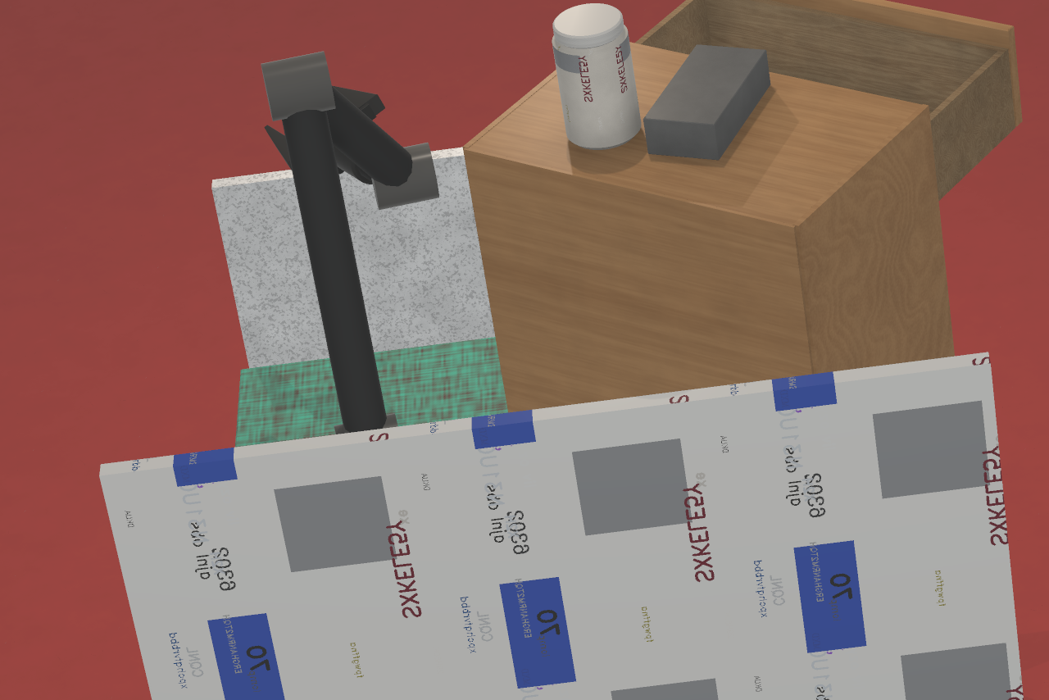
<question>Measure the straight-line distance from point (41,665) to the box at (706,102).</question>
<answer>1.91 m</answer>
<question>How far off is the box at (706,102) from whoever took this picture?</question>
<answer>4.42 m</answer>
<question>Estimate depth: the jar at (596,76).</question>
<answer>4.40 m</answer>
